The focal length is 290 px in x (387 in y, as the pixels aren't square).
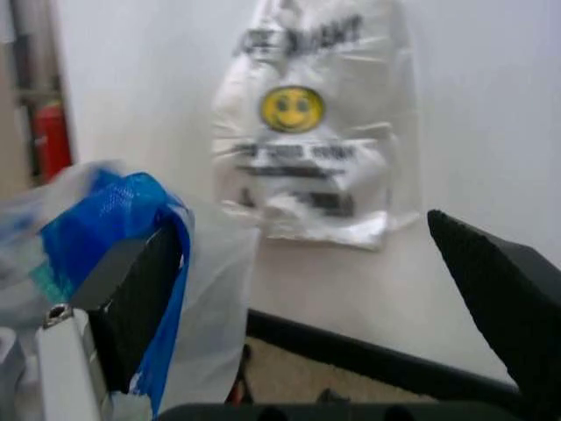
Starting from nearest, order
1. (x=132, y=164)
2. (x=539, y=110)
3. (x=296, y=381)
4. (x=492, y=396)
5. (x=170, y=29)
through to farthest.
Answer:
(x=539, y=110) → (x=492, y=396) → (x=296, y=381) → (x=170, y=29) → (x=132, y=164)

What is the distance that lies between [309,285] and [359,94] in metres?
0.274

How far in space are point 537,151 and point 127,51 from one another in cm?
82.3

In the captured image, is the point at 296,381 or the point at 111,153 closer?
the point at 296,381

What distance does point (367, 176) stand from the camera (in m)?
0.461

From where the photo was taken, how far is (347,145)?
1.537ft

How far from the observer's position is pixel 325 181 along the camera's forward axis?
1.589ft

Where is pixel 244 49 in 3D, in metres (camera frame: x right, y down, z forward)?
(-0.058, -0.210, 0.490)

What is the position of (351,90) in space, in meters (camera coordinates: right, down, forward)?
(0.117, -0.144, 0.448)

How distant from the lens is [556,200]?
36.0 centimetres

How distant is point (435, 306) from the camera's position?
448 mm

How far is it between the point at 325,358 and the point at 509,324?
0.505 meters

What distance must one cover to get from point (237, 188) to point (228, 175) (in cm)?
2.7

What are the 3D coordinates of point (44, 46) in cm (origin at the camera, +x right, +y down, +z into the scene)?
(-242.3, -129.5, 293.3)

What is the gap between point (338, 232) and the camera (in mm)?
487

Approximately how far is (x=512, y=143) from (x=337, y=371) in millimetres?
389

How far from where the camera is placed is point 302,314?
1.865 feet

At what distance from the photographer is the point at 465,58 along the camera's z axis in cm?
38.3

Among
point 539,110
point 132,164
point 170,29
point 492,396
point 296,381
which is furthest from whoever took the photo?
point 132,164

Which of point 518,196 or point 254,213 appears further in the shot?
point 254,213

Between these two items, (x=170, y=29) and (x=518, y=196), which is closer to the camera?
(x=518, y=196)

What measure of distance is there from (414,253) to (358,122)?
179 millimetres

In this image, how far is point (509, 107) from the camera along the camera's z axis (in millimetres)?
369
